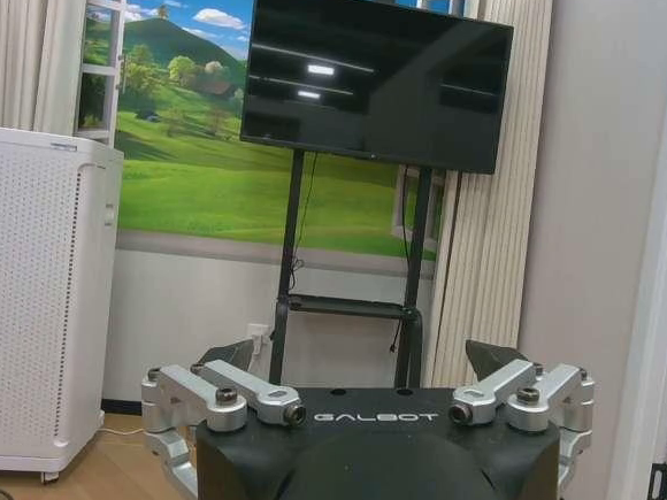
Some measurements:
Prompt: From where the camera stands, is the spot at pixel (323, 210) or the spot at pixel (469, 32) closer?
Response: the spot at pixel (469, 32)

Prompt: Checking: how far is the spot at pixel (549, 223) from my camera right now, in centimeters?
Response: approximately 174 cm

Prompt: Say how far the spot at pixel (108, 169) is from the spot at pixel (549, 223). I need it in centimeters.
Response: approximately 160 cm

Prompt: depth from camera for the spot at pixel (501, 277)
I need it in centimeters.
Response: approximately 182 cm

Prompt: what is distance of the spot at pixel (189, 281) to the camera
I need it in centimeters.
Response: approximately 185 cm

